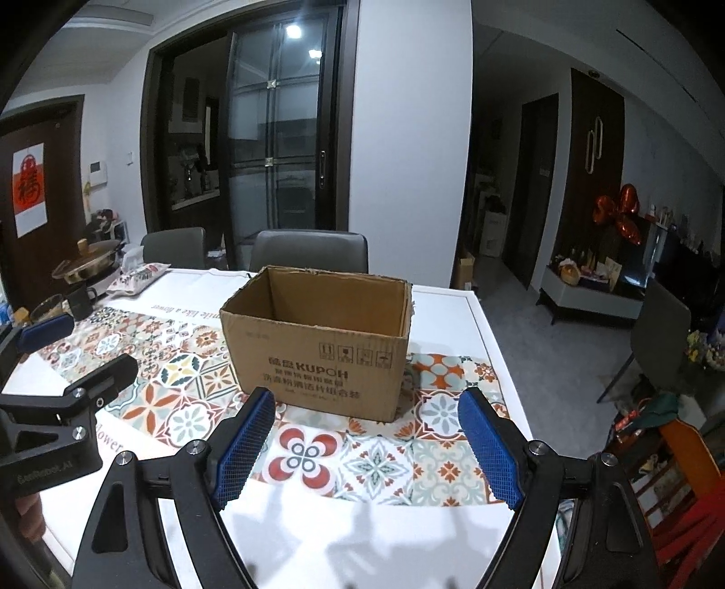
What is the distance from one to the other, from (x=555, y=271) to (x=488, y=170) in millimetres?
2167

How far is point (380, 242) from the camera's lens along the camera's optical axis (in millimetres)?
1491

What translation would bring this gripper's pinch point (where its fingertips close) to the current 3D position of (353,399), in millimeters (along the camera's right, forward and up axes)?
(-18, 218, -75)

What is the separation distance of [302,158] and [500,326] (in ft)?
5.89

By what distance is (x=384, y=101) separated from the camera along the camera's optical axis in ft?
3.60

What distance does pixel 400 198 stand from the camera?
4.453ft

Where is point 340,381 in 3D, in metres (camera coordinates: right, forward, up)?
(-0.032, 0.333, -0.085)

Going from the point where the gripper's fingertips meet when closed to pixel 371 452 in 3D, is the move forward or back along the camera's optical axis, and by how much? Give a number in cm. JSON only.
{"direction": "forward", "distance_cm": 19.6}

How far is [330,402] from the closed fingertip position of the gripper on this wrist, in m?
0.25

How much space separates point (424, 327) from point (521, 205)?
3.10 metres

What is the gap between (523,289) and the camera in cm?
257.9

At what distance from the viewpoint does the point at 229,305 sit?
336mm

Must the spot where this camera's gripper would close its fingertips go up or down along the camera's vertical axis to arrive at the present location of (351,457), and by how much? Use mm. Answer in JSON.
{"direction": "down", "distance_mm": 146}

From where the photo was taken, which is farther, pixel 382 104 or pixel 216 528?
pixel 382 104

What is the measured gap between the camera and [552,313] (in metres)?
2.12

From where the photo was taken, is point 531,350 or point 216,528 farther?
point 531,350

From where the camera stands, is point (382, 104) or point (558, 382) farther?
point (558, 382)

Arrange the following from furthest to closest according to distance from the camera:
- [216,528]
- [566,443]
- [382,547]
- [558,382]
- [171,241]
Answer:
[558,382] > [566,443] > [171,241] > [382,547] > [216,528]

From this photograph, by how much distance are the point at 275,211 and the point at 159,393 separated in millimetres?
1439

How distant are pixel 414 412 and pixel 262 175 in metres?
1.60

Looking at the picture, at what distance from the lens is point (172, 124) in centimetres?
163.2

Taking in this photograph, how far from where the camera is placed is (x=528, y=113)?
2206 millimetres

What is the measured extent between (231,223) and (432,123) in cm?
135.5

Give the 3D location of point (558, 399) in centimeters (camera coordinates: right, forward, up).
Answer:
(112.8, 129.8, -51.4)

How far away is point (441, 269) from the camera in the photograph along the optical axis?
1.53 m

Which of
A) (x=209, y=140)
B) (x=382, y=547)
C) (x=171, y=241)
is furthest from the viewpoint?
(x=209, y=140)

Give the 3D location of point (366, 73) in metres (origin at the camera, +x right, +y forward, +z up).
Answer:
(0.001, 1.020, 1.199)
